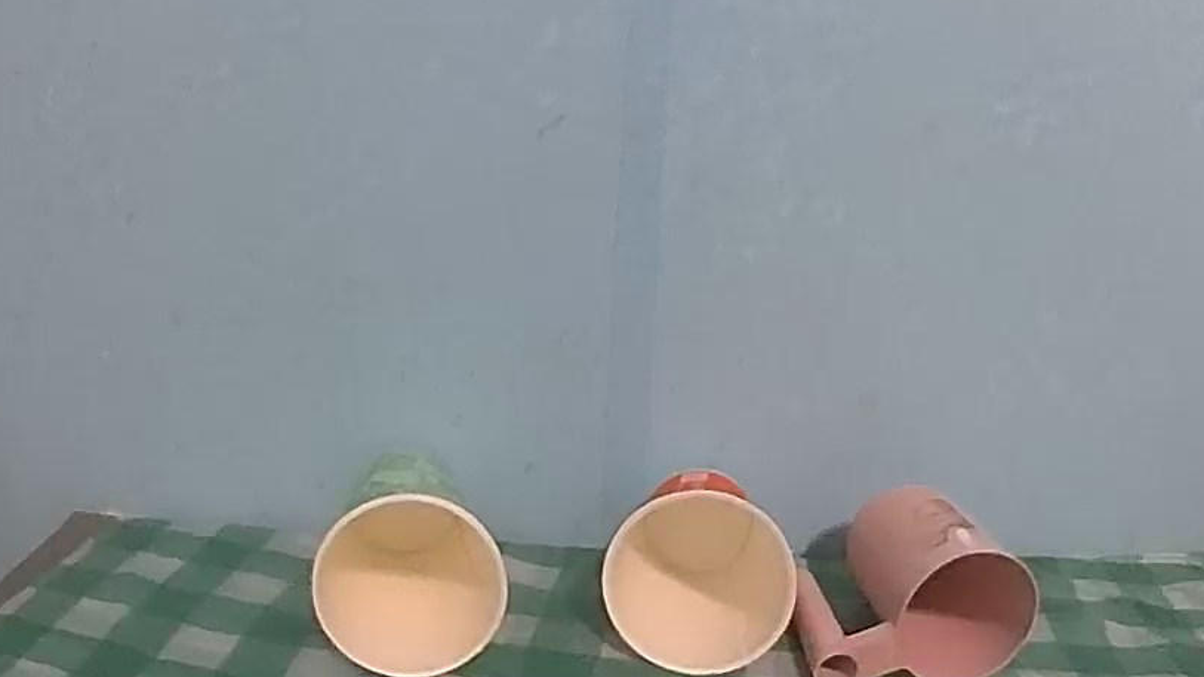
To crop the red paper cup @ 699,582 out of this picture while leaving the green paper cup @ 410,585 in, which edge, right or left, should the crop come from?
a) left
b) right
b
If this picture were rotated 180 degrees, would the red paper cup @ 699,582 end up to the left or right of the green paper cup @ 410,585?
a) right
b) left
b
